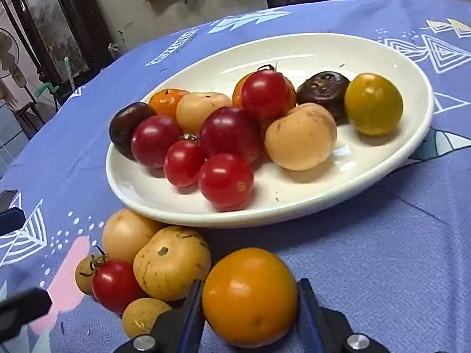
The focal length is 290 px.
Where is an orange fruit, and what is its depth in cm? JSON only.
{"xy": [250, 296], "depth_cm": 9.7}
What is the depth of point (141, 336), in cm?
7.8
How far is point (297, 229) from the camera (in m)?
0.155
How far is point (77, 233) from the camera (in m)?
0.217
